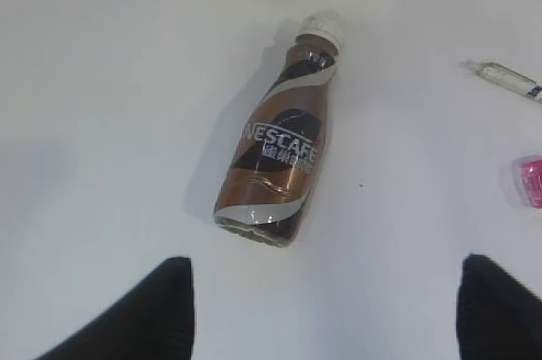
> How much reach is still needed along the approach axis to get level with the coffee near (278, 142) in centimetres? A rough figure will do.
approx. 23 cm
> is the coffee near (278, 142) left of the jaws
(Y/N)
Y
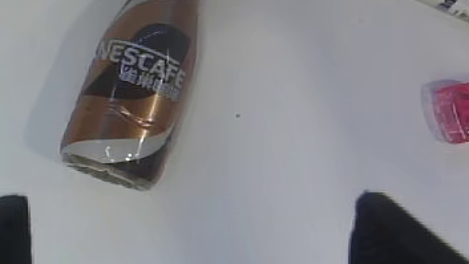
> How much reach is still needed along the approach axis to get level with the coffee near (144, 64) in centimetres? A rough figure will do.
approx. 23 cm
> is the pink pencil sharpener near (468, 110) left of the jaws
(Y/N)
N
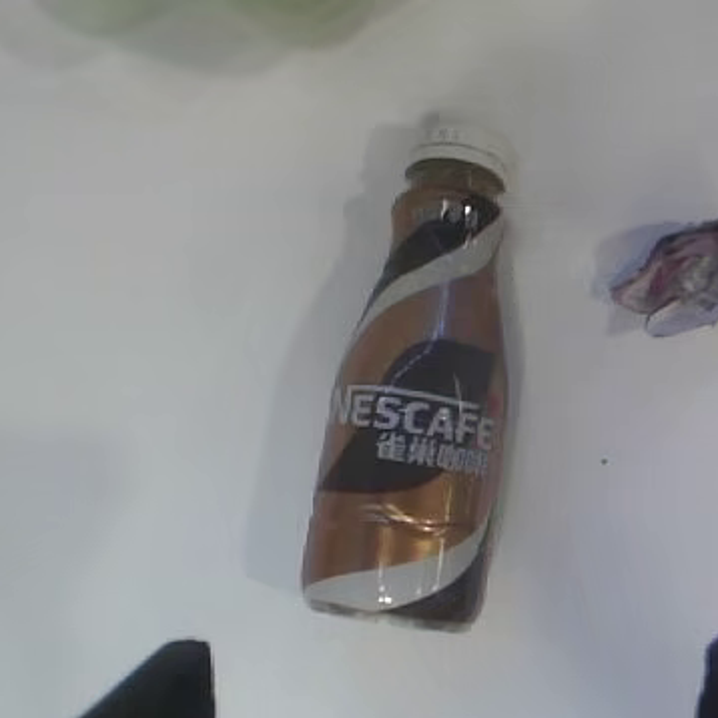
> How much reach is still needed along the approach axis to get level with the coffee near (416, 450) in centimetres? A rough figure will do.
approx. 17 cm
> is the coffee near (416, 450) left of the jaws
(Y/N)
Y
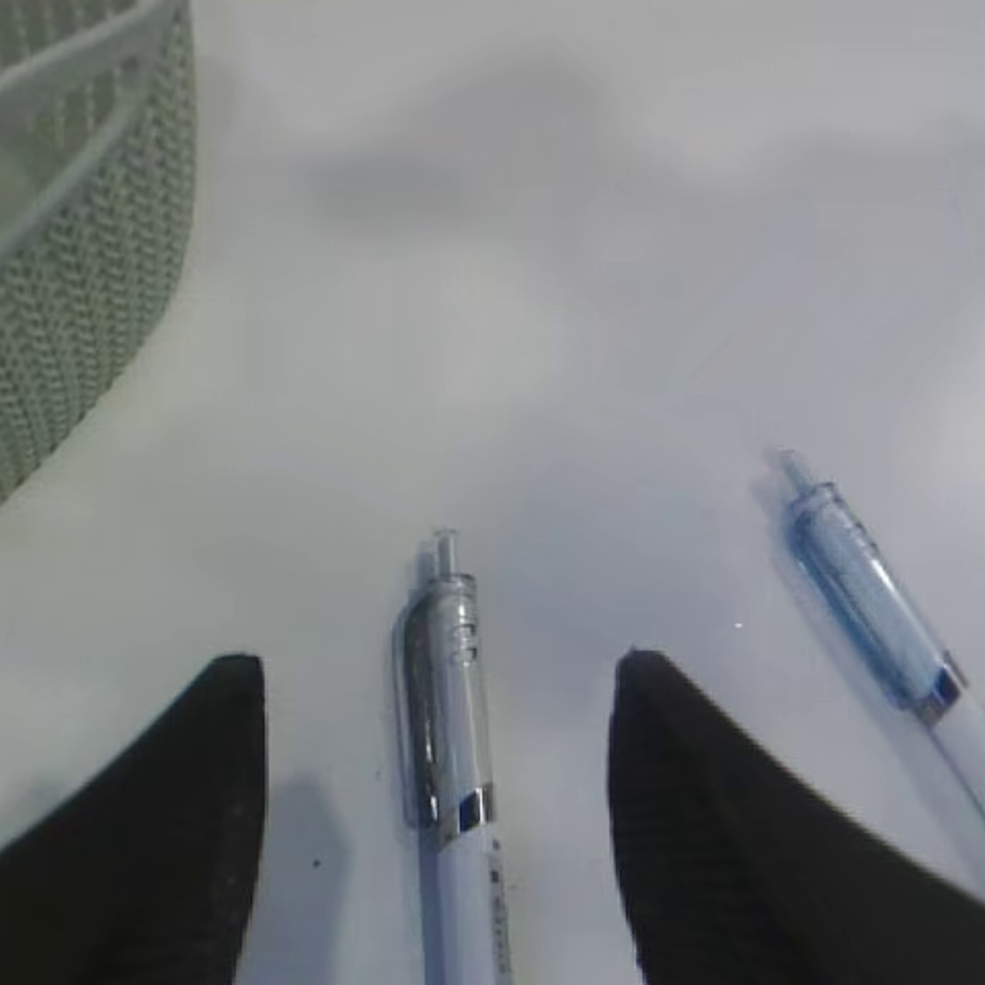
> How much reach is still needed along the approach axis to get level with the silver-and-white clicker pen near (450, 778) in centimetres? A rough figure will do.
approx. 5 cm
